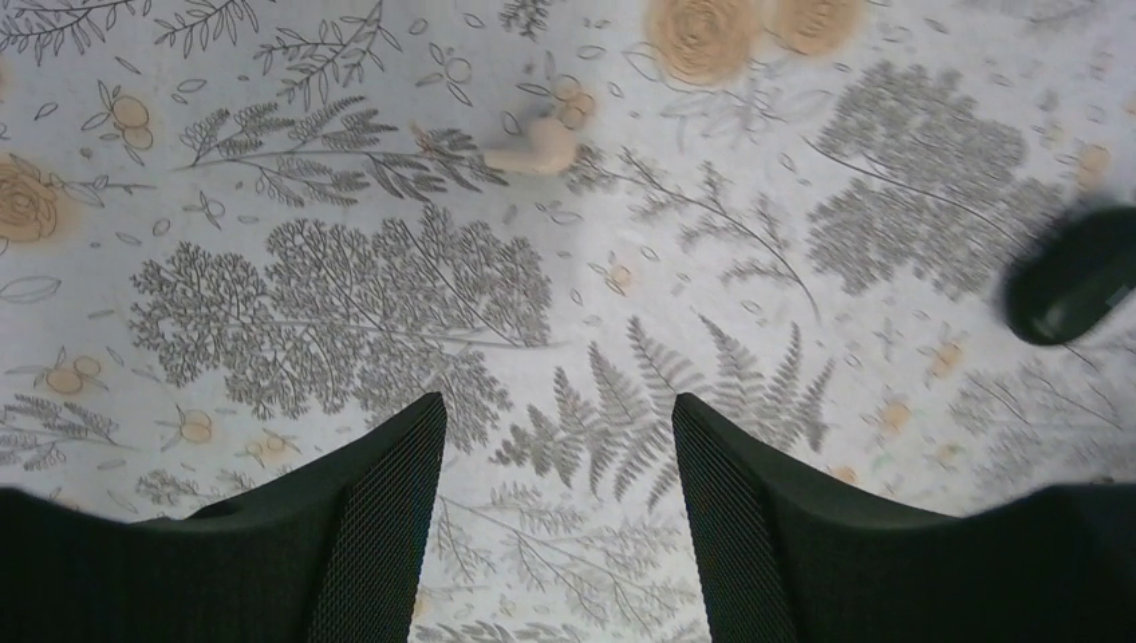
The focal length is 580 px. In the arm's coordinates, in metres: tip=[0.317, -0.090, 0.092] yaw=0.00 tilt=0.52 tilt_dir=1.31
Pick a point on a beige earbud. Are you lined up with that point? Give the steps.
Beige earbud: at (549, 154)
Spot straight below the gripper: (534, 297)
Error right in the picture: about 0.007 m
Error up in the picture: about 0.055 m
Picture right, in the arm's axes = (cos(yaw), sin(yaw)) = (cos(0.00), sin(0.00)) = (1.000, 0.000)
Picture up, in the arm's axes = (-sin(yaw), cos(yaw)) = (0.000, 1.000)
Move = error right * picture right + error up * picture up = 0.007 * (1.000, 0.000) + 0.055 * (0.000, 1.000) = (0.007, 0.055) m
Target = tip + move = (0.317, -0.090) + (0.007, 0.055) = (0.324, -0.035) m
Distance to move = sqrt(0.007^2 + 0.055^2) = 0.055 m
Lined up (within 0.02 m)? 0.055 >= 0.02, so no
